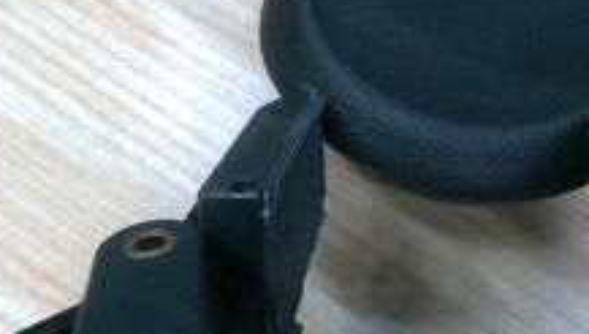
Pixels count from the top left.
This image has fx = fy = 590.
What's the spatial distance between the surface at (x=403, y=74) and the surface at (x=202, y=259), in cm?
4.9cm.

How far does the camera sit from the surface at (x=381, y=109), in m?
0.093m.

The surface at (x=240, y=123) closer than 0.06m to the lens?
No.

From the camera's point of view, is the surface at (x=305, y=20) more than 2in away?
Yes.

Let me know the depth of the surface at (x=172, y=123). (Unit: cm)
14.3cm.

